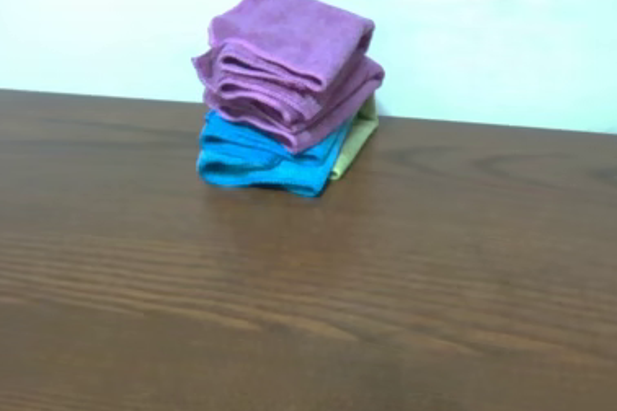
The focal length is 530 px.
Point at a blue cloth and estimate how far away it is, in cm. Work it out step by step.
Pixel: (245, 160)
Edges: (202, 150), (335, 158)
Size in the image = √((335 − 202)² + (158 − 150)²) = 133 px
True size ≈ 11.5 cm
Depth = focal length × true size / size in the image = 530 × 11.5 / 133 = 45.8 cm
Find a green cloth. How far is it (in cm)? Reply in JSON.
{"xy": [346, 155], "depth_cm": 50.2}
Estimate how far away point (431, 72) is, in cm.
59.6
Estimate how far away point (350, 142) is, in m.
0.519
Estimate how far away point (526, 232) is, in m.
0.427
